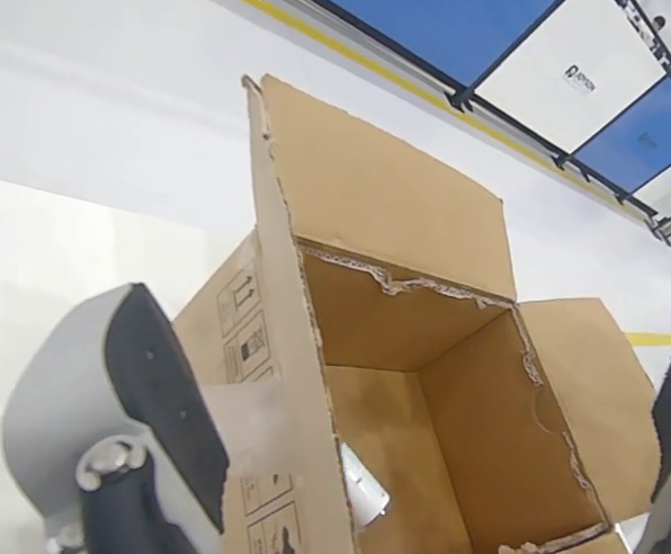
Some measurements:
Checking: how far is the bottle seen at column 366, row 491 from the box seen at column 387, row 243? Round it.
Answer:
20 centimetres
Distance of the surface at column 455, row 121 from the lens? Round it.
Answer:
308 centimetres
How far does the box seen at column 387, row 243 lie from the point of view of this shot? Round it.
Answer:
43 centimetres
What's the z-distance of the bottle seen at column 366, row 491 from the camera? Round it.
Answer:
43 centimetres
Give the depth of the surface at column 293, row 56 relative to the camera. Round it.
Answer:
225 centimetres
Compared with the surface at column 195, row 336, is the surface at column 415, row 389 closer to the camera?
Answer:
no
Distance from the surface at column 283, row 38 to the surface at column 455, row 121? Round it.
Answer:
122 centimetres
